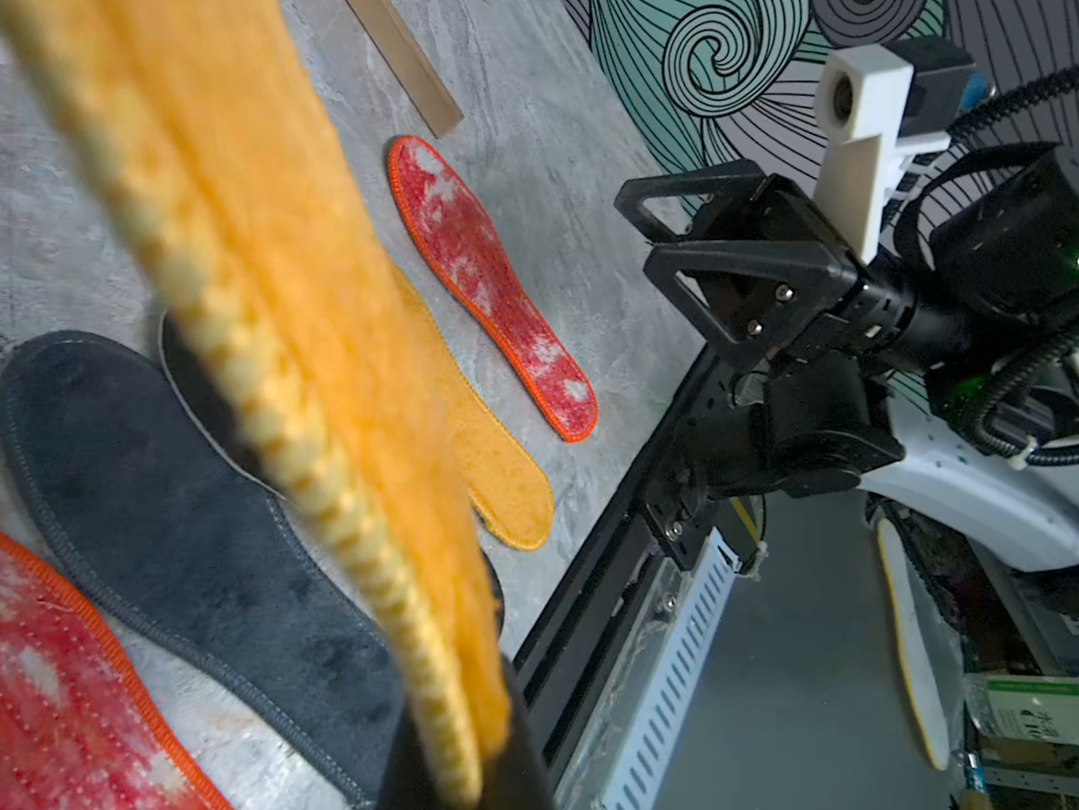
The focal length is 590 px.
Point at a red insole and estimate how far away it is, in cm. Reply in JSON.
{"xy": [448, 221], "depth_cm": 41.6}
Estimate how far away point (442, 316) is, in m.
0.395
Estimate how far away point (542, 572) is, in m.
0.374
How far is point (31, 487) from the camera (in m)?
0.226
